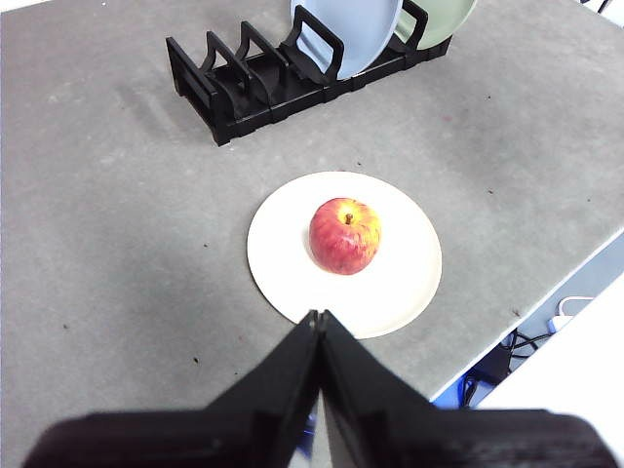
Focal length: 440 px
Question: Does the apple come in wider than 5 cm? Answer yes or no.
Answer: Yes

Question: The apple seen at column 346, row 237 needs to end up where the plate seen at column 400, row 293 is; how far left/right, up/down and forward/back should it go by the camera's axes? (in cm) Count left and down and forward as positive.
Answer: [-5.6, +5.8, +2.2]

